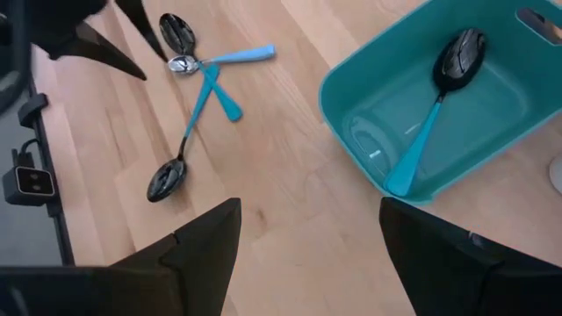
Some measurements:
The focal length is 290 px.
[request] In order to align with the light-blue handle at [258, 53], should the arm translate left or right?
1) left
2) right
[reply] 1
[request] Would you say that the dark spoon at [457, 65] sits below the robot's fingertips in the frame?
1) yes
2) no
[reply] 2
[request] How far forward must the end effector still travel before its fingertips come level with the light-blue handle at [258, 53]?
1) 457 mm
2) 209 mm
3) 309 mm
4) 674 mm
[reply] 3
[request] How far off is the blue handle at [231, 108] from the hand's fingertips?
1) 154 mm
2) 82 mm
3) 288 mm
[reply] 3
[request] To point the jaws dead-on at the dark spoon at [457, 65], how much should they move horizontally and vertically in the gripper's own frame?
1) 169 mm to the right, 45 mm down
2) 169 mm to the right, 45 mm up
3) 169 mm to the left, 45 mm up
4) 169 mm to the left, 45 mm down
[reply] 2
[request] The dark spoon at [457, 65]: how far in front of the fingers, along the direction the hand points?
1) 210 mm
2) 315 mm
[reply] 1
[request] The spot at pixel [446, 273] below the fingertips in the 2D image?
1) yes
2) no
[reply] 1
